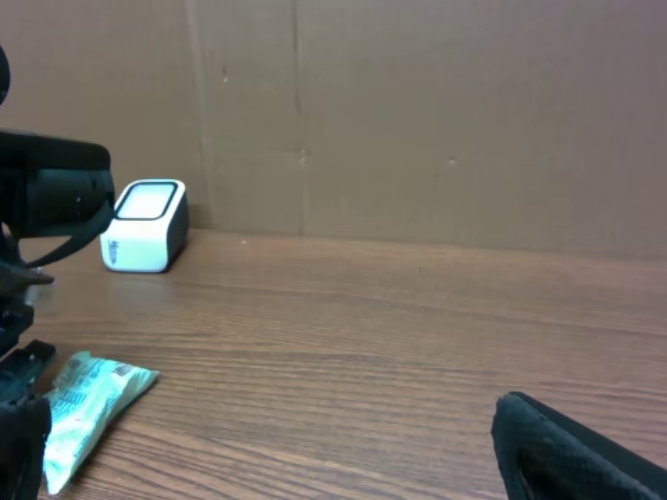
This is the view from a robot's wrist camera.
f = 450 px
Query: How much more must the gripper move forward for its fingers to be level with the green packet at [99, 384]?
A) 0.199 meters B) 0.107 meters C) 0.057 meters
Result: A
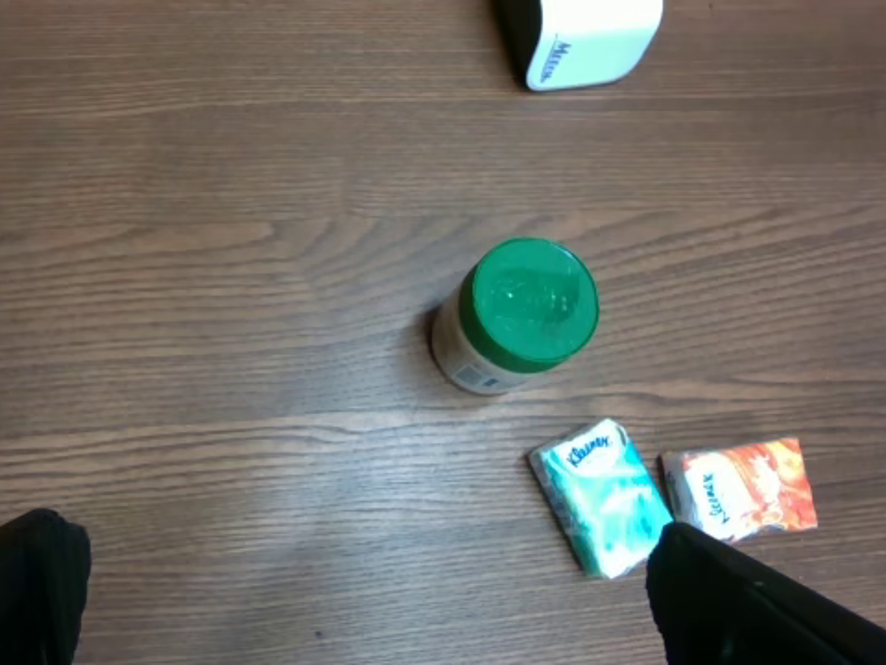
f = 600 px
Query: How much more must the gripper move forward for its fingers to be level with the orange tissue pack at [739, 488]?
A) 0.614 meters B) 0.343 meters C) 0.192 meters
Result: C
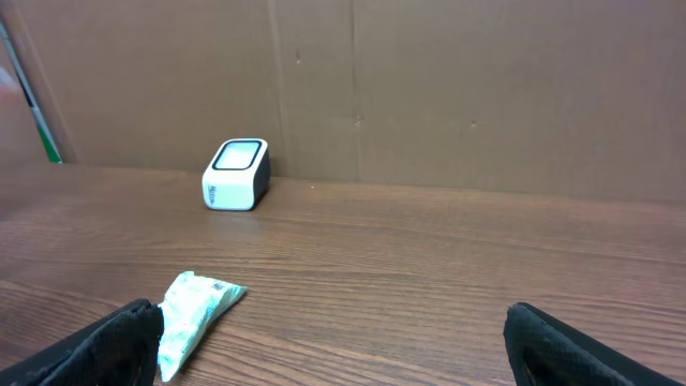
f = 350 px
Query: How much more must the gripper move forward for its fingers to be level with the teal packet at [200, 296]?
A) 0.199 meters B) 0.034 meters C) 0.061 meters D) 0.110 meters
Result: A
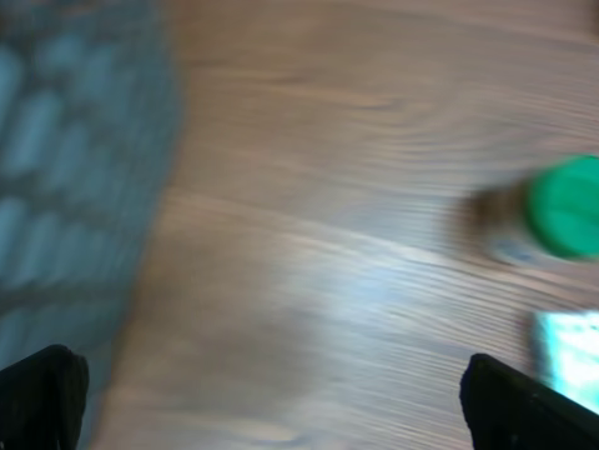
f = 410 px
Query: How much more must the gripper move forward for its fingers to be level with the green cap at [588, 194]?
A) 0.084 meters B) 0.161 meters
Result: B
